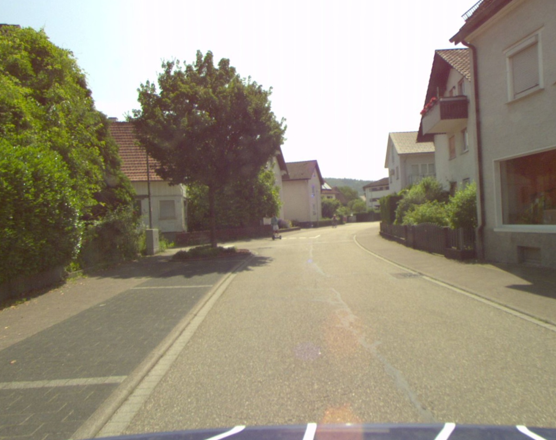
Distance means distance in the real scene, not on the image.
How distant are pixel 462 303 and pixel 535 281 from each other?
99.7 inches

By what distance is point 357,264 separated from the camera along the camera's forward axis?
14014mm

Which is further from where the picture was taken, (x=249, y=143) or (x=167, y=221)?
(x=167, y=221)

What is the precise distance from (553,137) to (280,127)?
1127 cm

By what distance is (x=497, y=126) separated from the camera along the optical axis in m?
10.4

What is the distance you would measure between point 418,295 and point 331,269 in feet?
15.3

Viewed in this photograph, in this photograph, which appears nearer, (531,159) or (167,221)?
(531,159)

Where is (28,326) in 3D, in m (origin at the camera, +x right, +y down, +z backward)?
(-4.02, 1.73, -7.05)

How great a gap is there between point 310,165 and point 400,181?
1968cm

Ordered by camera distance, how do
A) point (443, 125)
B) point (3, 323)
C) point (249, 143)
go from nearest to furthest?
point (3, 323) < point (249, 143) < point (443, 125)

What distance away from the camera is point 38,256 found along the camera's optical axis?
9143mm

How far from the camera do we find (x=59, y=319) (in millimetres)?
7503

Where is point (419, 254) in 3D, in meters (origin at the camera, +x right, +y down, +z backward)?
(5.82, 1.39, -16.06)

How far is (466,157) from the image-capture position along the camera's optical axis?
2158 centimetres

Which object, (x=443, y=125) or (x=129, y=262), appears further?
(x=443, y=125)

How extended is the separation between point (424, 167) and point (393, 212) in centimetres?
1954

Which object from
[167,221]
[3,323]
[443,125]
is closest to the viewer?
[3,323]

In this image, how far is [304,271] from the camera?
12.4 metres

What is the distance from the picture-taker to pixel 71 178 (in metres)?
10.3

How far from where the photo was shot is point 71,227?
34.0 ft

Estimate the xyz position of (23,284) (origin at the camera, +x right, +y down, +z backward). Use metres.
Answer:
(-5.54, 1.42, -9.52)

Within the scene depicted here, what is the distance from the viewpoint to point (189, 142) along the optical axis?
15.2 m

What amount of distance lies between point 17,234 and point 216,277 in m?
4.98
